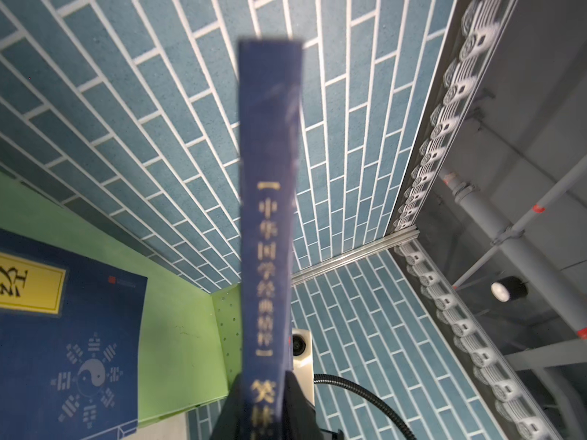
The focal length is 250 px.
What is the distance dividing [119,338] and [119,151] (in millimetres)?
299

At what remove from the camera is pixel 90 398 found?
14.6cm

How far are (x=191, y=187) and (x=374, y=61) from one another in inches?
14.64

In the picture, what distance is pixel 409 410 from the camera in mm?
695

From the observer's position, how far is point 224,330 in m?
0.504

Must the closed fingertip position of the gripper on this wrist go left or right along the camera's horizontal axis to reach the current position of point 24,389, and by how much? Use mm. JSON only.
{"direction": "left", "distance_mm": 139}

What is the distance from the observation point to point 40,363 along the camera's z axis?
0.125 metres

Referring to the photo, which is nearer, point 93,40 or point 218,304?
point 93,40

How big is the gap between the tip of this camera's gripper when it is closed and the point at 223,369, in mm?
452

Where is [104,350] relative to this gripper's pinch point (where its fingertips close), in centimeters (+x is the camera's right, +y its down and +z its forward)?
(-13.5, 3.7, 8.1)

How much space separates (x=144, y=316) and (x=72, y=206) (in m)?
0.276

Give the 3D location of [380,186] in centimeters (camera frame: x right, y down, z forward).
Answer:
(22.0, -7.8, 68.5)

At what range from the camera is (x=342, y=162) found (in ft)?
1.868

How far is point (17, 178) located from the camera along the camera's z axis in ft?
1.105

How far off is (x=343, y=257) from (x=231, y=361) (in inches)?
22.37

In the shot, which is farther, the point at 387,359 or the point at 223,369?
the point at 387,359

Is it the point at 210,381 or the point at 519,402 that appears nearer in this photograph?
the point at 210,381

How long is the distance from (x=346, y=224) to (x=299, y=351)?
57.8 cm

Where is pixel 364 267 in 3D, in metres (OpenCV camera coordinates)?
(0.249, 0.167, 0.925)

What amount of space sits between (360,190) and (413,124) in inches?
6.91

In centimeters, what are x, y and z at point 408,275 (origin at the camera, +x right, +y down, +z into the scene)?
(38.6, 18.2, 88.6)

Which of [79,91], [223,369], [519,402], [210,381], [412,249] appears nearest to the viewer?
[79,91]

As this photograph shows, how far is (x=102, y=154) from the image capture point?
365mm

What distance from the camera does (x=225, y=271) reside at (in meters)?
0.754

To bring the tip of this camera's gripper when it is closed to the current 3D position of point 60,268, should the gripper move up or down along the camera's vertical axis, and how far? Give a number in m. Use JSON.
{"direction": "up", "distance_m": 0.026}

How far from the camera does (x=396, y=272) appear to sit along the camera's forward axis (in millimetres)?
897

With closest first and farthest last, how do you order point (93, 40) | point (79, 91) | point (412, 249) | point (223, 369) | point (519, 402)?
point (93, 40), point (79, 91), point (223, 369), point (519, 402), point (412, 249)
